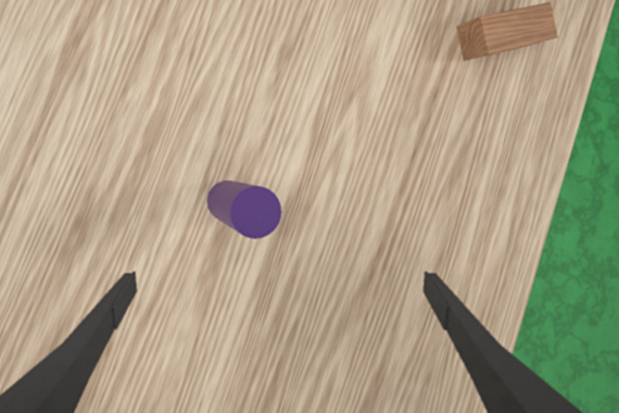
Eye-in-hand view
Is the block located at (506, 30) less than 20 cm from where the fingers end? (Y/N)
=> N
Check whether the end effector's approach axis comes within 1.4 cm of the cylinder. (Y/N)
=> N
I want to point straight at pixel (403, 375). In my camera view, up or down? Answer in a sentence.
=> Go down to aim at pixel (403, 375).
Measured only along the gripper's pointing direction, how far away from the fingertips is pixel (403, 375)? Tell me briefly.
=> Estimated 19.3 cm.
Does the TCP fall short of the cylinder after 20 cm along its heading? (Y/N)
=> N
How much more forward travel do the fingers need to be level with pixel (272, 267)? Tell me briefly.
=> Roughly 18.6 cm.
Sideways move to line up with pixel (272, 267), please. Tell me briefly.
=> Something like 0.5 cm left.
